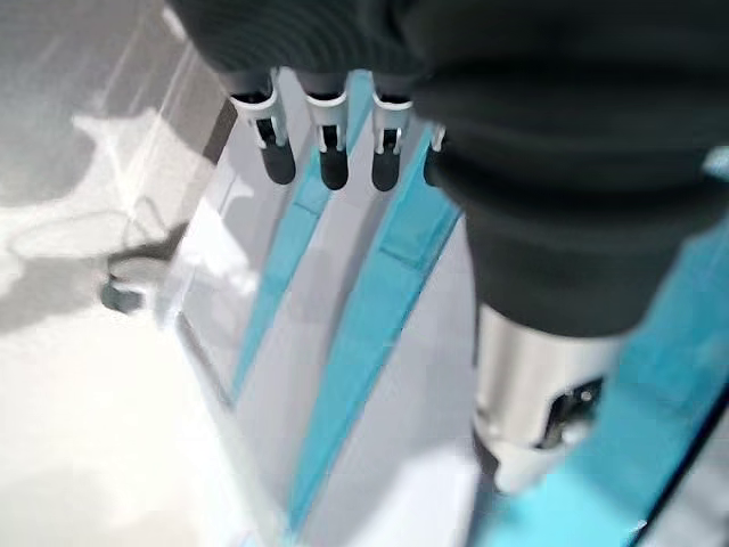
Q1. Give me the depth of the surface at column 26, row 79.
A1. 41.7cm.

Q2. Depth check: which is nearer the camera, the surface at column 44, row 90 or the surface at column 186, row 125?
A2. The surface at column 44, row 90.

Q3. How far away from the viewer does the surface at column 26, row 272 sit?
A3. 47.7cm.

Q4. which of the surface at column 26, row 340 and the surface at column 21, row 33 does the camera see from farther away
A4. The surface at column 26, row 340.

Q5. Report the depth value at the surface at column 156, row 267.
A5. 47.8cm.

